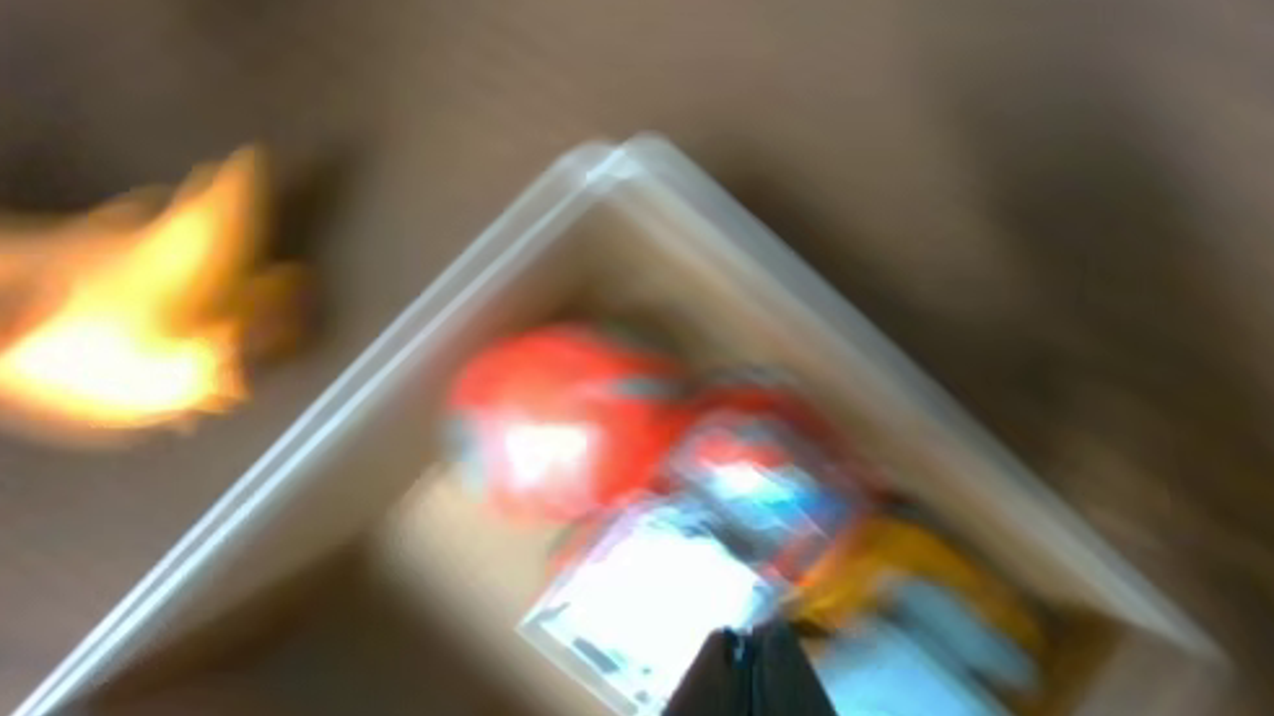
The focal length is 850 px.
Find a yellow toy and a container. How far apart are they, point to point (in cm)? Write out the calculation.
Yellow toy: pixel (105, 312), depth ≈ 22.6 cm
Container: pixel (304, 704), depth ≈ 27.0 cm
Gap across the image ≈ 12.7 cm
Depth gap = 27.0 - 22.6 = 4.4 cm
Total distance = sqrt(gap across the image^2 + depth gap^2) = sqrt(12.7^2 + 4.4^2) = 13.4 cm
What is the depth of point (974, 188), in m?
0.322
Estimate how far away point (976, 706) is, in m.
0.218
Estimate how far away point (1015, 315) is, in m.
0.315
